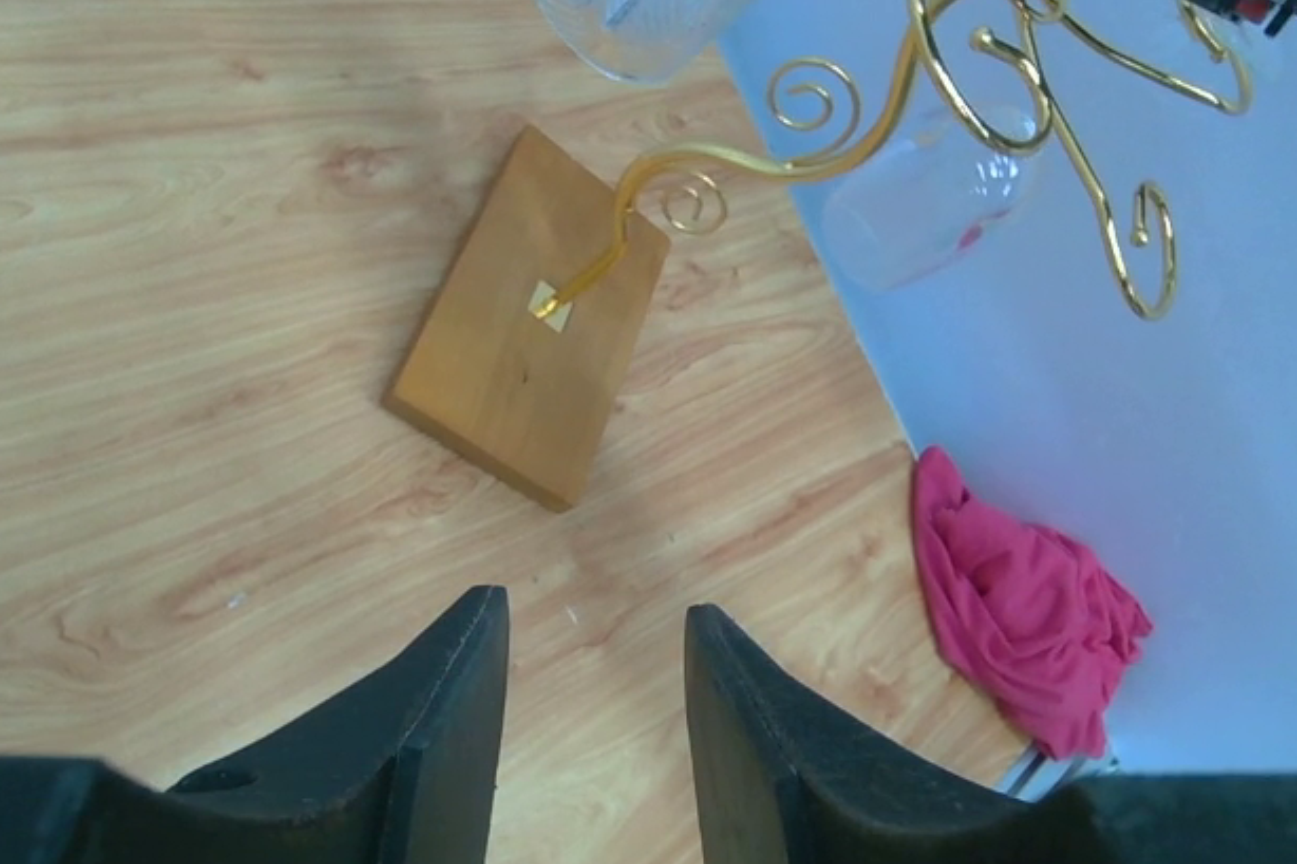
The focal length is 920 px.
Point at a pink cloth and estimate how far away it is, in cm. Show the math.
Pixel: (1038, 622)
Edges: (913, 504), (1112, 696)
Size in pixels = √((1112 - 913)² + (696 - 504)²) = 277 px
Physical size ≈ 21.7 cm
Depth = focal length · physical size / size in pixels = 920 · 21.7 / 277 = 72.1 cm
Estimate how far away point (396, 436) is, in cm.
48.2
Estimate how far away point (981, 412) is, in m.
0.754
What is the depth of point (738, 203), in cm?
69.1
